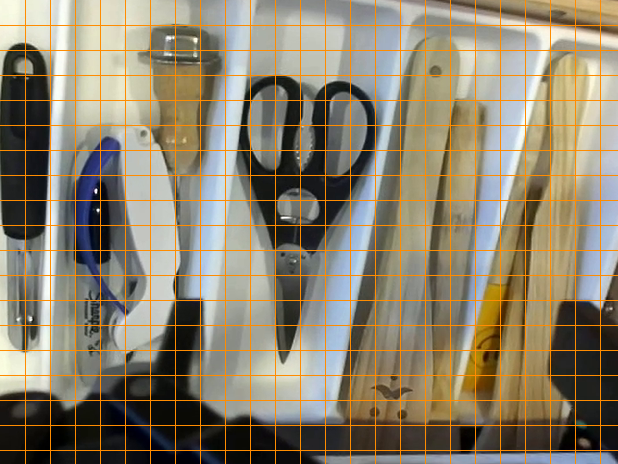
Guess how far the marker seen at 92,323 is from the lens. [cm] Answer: 39.9 centimeters
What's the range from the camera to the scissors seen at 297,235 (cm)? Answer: 42.3 centimeters
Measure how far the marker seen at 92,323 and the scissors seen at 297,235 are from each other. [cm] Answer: 14.3 centimeters
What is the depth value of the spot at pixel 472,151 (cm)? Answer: 44.7 centimeters
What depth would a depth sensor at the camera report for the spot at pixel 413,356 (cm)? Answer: 44.2 centimeters
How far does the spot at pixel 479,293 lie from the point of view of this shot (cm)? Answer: 45.3 centimeters
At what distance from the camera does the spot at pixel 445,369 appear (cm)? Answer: 45.5 centimeters
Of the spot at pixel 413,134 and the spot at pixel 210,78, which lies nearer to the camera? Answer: the spot at pixel 210,78
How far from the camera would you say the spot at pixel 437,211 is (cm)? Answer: 45.0 centimeters
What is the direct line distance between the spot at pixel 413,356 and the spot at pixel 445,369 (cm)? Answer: 2.9 centimeters
